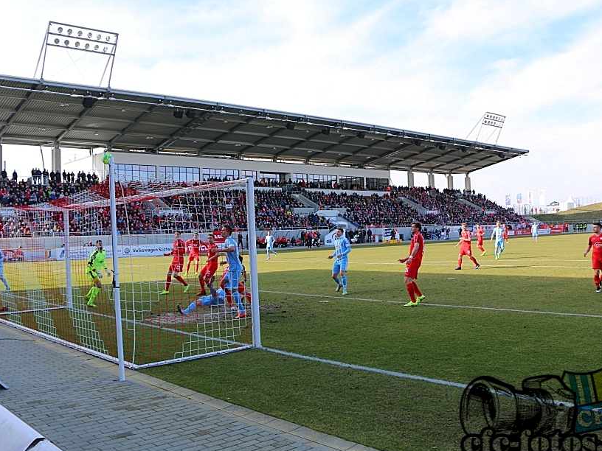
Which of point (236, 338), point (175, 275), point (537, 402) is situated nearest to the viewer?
point (537, 402)

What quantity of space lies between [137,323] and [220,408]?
6287 millimetres

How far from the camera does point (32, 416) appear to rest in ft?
18.5

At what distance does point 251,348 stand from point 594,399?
4.82 metres

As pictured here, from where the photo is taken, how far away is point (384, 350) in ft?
26.4

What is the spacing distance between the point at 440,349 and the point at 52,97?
112 ft

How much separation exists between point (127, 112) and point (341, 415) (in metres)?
37.9

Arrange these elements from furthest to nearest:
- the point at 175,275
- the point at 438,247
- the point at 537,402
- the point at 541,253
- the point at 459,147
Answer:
the point at 459,147, the point at 438,247, the point at 541,253, the point at 175,275, the point at 537,402

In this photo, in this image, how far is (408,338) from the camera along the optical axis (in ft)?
28.8

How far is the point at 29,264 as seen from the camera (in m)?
14.6

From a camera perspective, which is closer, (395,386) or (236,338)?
(395,386)

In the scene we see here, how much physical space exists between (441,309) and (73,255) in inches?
368

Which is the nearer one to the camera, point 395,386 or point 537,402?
point 537,402

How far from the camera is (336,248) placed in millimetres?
15311

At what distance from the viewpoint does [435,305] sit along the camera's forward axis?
1222cm

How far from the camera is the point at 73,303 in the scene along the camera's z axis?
14631 mm

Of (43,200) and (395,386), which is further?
(43,200)

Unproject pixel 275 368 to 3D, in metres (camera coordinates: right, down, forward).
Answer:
(-0.34, 1.90, 7.24)

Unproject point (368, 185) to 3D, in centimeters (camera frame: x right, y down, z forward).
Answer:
(812, -485, 6593)

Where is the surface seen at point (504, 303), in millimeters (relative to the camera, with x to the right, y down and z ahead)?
(4429, 1706, 12005)

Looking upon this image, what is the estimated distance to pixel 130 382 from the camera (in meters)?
6.94

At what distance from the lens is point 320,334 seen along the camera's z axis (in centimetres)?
946

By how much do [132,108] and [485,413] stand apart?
37.3 m
